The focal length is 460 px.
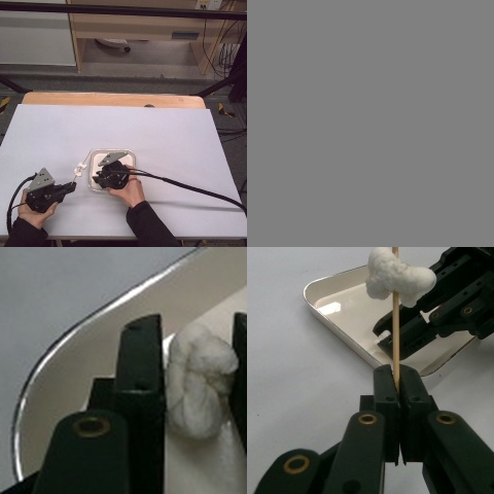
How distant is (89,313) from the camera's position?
5.28 inches

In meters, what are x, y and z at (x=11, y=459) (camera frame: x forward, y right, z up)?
(0.122, -0.028, -0.022)

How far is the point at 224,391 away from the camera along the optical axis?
0.091 metres

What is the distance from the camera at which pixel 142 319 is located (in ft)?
0.340

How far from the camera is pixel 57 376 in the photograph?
0.365 feet

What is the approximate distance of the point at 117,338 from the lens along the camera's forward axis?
0.364 feet

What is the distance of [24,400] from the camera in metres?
0.103

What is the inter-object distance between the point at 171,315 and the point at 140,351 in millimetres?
39

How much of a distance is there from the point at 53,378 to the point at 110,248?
2.08 inches

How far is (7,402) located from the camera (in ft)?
0.421

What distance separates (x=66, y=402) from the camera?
115mm

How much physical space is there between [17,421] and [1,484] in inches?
1.51

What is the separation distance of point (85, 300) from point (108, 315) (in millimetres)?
28

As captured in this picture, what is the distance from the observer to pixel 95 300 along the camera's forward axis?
0.445ft

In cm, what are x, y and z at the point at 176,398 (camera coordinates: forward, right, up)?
(9.0, 1.0, -0.5)

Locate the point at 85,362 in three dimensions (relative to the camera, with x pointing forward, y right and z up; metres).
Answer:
(0.114, -0.009, 0.002)

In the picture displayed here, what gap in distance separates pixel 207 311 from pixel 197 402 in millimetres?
43
